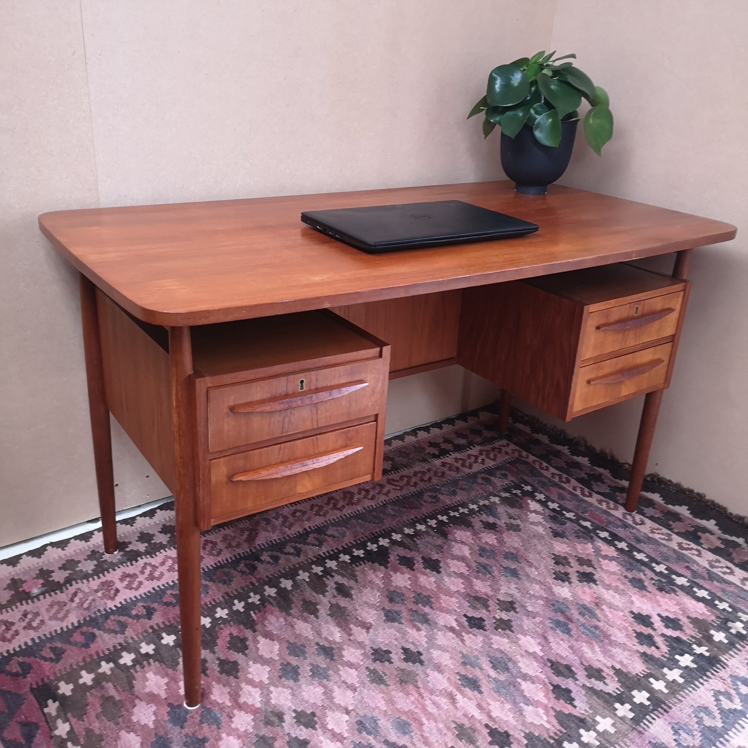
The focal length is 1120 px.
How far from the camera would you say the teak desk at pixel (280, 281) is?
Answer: 178 cm
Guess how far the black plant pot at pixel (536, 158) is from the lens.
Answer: 248 cm
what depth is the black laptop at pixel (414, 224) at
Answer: 208 cm
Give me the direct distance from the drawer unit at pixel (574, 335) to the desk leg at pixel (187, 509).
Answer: 85 cm
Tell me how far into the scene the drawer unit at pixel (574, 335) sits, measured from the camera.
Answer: 221 cm
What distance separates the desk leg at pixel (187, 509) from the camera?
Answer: 182 cm
